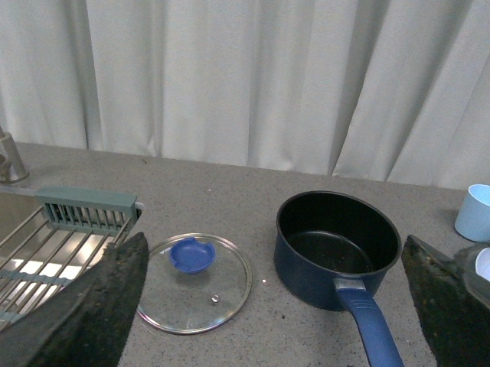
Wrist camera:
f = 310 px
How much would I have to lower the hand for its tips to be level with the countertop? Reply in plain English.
The tips are 28.3cm up.
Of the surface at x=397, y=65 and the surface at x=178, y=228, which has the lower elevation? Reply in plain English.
It's the surface at x=178, y=228.
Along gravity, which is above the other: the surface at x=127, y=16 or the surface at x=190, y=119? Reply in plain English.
The surface at x=127, y=16 is higher.
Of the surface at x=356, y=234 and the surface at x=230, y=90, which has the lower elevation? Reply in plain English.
The surface at x=356, y=234 is lower.
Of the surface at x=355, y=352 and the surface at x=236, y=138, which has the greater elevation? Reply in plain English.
The surface at x=236, y=138 is higher.
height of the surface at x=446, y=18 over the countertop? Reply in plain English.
It's 33.2cm up.
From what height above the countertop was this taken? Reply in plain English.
The camera is at 35.4cm.
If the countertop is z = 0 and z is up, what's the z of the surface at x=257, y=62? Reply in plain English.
It's 23.4cm up.
